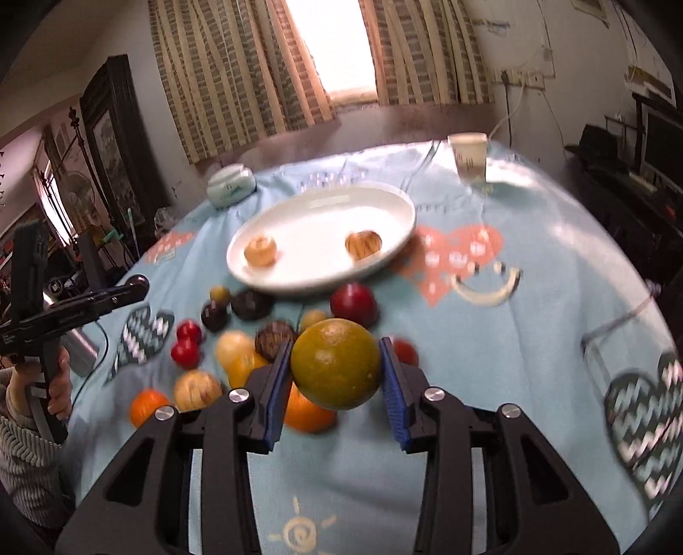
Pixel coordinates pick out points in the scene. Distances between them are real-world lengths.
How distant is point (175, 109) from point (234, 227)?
119.9 centimetres

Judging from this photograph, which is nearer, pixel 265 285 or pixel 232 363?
pixel 232 363

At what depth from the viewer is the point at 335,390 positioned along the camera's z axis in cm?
10.1

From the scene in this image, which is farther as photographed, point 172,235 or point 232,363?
point 172,235

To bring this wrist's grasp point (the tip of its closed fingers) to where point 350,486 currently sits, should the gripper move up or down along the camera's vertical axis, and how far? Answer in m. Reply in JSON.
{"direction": "down", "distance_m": 0.094}

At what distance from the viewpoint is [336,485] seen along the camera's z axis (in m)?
0.13

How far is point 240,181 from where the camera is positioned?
0.61 metres

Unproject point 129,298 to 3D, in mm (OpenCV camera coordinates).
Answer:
(-205, 19, 197)

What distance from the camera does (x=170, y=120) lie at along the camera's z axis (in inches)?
44.32

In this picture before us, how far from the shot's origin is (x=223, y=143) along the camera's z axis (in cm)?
113.4

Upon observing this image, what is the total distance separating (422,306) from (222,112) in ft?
4.49

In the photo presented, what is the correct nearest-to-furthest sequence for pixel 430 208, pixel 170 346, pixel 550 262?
1. pixel 550 262
2. pixel 170 346
3. pixel 430 208

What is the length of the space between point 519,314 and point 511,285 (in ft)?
0.12

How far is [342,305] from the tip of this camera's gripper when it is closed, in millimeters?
91

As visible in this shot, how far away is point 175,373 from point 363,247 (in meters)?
0.25

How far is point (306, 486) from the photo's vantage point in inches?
5.21

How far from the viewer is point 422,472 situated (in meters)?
0.12

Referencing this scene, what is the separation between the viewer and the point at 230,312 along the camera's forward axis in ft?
0.97

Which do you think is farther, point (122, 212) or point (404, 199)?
point (122, 212)

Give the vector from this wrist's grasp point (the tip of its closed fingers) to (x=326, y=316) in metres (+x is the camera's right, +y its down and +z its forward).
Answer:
(-0.011, -0.004, 0.100)

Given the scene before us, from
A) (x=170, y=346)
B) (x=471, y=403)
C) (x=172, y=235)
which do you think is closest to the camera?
(x=471, y=403)

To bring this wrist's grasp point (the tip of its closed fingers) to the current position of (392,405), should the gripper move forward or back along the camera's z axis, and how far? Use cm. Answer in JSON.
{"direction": "back", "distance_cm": 4.6}

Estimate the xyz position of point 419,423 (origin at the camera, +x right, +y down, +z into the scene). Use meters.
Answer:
(0.024, 0.043, 0.067)

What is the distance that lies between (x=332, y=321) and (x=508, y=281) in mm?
198

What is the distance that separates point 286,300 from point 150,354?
20.0 cm

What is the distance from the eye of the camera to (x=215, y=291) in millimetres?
304

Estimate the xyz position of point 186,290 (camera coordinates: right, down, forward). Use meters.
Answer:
(-0.234, 0.017, 0.357)
